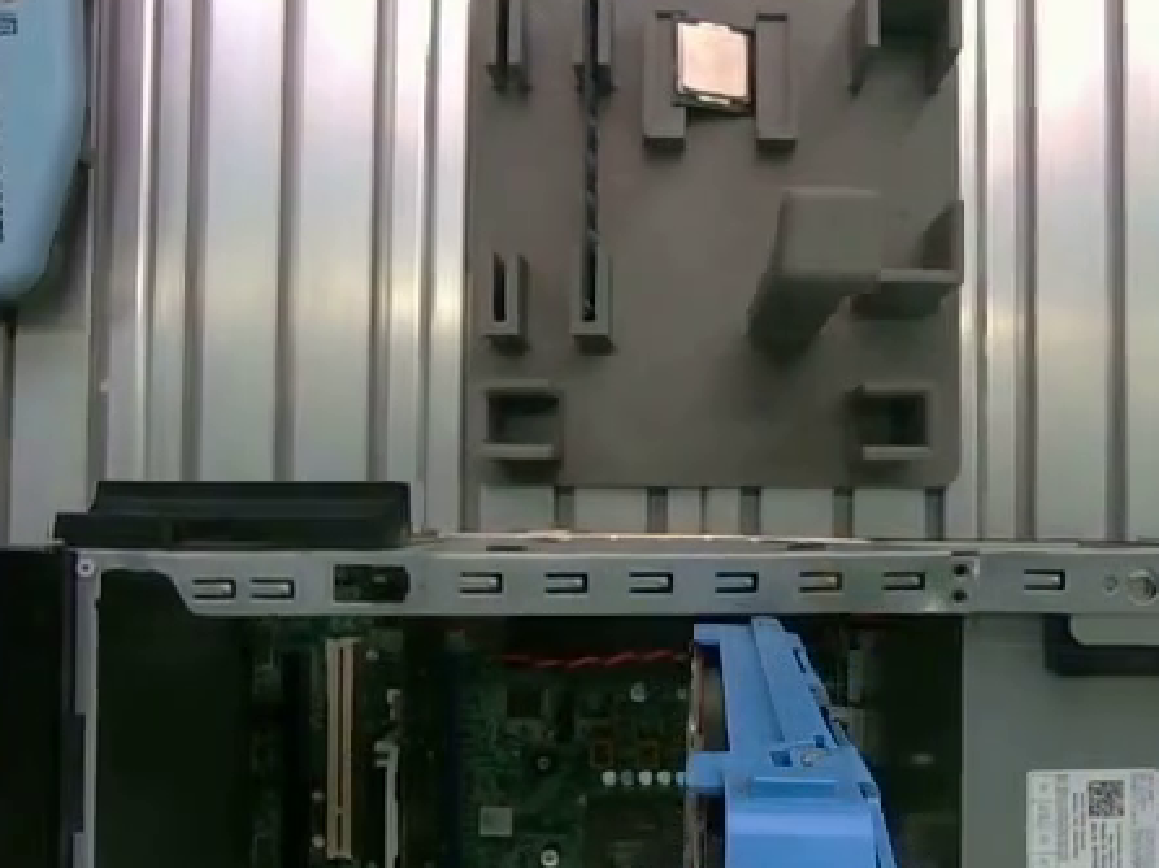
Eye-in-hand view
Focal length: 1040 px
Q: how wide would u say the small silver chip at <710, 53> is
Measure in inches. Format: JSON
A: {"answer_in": 1.2}
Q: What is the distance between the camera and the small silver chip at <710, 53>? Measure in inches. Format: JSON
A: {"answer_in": 16.9}
